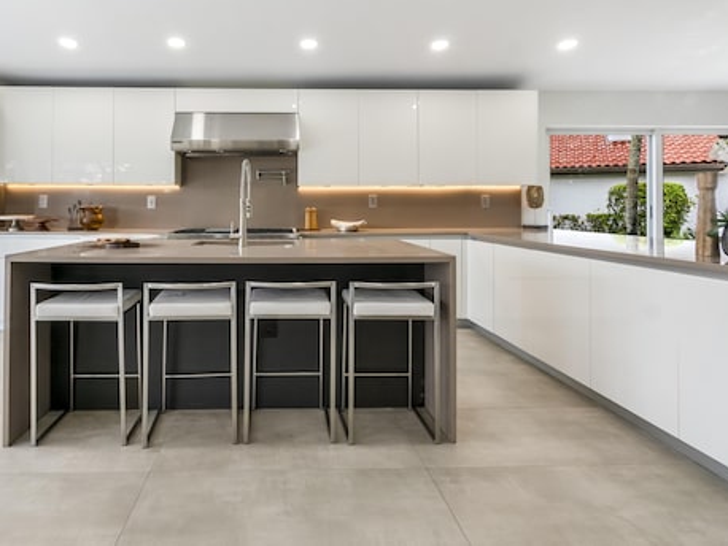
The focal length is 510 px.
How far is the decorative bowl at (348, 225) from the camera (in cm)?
479.7
